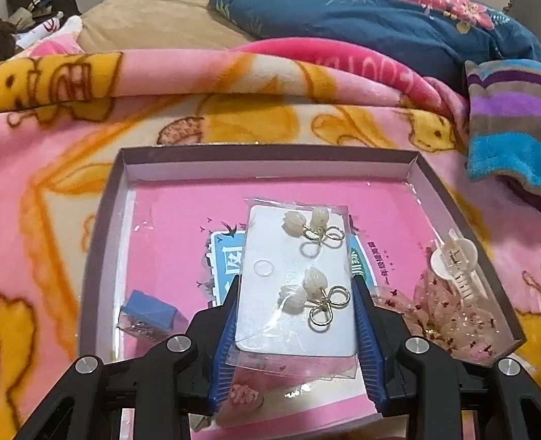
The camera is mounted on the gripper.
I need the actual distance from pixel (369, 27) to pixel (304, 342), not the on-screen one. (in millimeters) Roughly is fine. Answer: 515
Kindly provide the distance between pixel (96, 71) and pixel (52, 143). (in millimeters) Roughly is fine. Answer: 96
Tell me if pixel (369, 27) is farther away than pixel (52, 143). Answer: yes
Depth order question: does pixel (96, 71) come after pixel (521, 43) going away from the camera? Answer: no
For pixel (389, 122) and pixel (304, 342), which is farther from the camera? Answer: pixel (389, 122)
